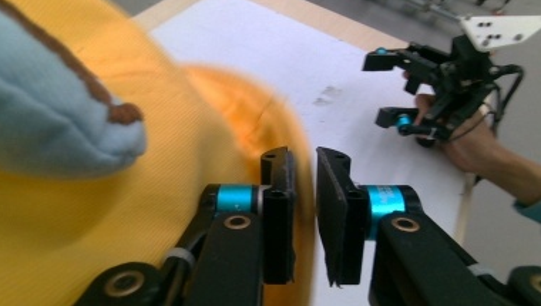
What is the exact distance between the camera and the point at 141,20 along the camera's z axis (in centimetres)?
54.0

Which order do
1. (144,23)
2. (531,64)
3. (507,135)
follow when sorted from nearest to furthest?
(144,23), (507,135), (531,64)

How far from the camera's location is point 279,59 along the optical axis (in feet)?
1.60

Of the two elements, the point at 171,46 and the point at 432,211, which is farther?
the point at 171,46

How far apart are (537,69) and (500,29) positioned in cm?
202.8

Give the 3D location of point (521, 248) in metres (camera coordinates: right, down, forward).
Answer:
(0.944, 0.358, 1.133)

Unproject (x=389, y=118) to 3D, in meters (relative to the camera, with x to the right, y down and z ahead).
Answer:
(0.121, -0.035, 0.314)

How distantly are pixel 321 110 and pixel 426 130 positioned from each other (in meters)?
0.16

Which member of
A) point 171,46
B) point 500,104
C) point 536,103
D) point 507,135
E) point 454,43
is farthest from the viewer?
point 536,103

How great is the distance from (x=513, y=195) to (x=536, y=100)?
1694 mm

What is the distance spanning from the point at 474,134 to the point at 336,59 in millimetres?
240

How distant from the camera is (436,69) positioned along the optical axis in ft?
1.16

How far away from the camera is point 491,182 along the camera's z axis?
1.233 ft

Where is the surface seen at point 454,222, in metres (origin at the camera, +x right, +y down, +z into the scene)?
(0.215, 0.081, 0.354)

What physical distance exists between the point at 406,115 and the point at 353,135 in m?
0.10

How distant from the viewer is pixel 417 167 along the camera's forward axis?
1.293ft

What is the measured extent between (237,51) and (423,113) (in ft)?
0.95

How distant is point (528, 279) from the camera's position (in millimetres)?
53

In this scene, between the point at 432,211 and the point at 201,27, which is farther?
the point at 201,27

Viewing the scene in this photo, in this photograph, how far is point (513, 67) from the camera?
0.957 feet

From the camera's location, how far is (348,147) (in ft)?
1.31

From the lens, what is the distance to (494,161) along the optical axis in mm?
356

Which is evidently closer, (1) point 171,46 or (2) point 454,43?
(2) point 454,43
